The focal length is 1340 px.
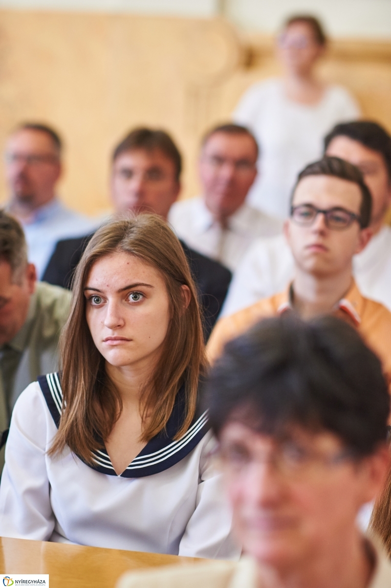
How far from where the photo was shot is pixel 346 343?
50.8 inches

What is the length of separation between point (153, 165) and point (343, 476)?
449 centimetres

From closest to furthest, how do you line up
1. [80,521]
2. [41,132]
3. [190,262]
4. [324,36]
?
[80,521]
[190,262]
[41,132]
[324,36]

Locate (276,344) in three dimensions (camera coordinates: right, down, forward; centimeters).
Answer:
(8, 5, 129)

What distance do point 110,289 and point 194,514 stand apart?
0.46m

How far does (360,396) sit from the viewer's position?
126 centimetres

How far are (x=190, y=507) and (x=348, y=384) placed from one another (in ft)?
4.49

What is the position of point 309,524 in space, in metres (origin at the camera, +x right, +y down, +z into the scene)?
(0.11, 0.21, 1.25)

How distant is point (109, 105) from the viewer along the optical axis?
33.8 feet

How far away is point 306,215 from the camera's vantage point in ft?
13.2

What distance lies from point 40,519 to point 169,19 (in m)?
7.66

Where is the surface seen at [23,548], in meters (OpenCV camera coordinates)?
(-0.27, 0.40, 2.09)

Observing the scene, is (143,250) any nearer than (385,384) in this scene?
No

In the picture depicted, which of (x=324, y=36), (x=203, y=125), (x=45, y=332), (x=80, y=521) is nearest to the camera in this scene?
(x=80, y=521)

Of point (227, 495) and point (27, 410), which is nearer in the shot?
point (227, 495)

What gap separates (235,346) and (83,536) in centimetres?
136

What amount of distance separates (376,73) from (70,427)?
7160 mm

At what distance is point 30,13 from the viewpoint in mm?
10328

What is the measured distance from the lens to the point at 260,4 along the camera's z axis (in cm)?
981

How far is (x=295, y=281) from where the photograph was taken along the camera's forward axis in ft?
13.4

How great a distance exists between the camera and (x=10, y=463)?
2.73m

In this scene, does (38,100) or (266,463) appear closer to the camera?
(266,463)

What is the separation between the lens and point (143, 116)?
33.6ft
